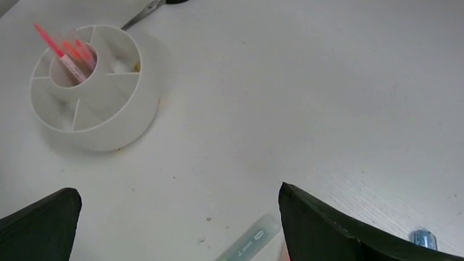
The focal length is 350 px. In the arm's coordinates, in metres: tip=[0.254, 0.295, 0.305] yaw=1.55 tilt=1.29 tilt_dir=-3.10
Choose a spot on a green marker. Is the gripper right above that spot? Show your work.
Green marker: pixel (266, 227)
Where the gripper would land: (238, 259)
Error right in the picture: about 0.034 m
Error up in the picture: about 0.036 m
Picture right, in the arm's axes = (cos(yaw), sin(yaw)) = (cos(1.55), sin(1.55)) = (0.021, 1.000)
Picture up, in the arm's axes = (-sin(yaw), cos(yaw)) = (-1.000, 0.021)
Move = error right * picture right + error up * picture up = 0.034 * (0.021, 1.000) + 0.036 * (-1.000, 0.021) = (-0.035, 0.035) m
Target = tip + move = (0.254, 0.295) + (-0.035, 0.035) = (0.219, 0.330) m
Length of the move = sqrt((-0.035)^2 + 0.035^2) = 0.049 m
Lined up (within 0.02 m)? 0.049 >= 0.02, so no
